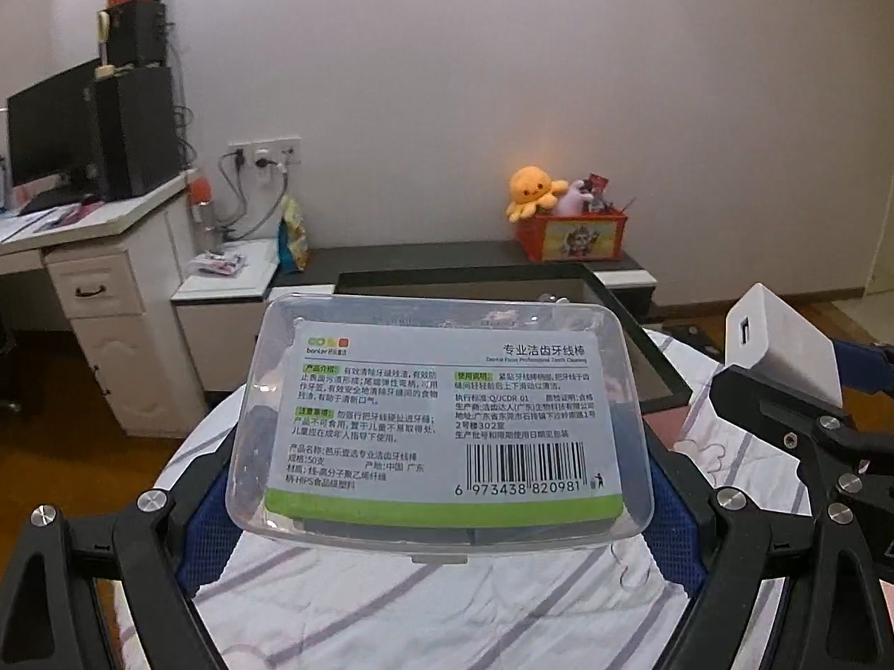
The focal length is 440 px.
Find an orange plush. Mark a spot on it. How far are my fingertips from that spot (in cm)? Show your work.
Where the fingertips would meet: pixel (436, 402), depth ≈ 13.1 cm
Orange plush: pixel (531, 188), depth ≈ 126.7 cm
Forward = object depth − fingertip depth = 126.7 − 13.1 = 113.6 cm
Right of the fingertips ≈ 28.3 cm
Down from the fingertips ≈ -33.6 cm
Total distance = √(forward² + right² + down²) = √(113.6² + 28.3² + (-33.6)²) = 121.8 cm
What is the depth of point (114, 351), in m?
0.945
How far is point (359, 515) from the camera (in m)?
0.070
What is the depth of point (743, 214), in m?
1.564
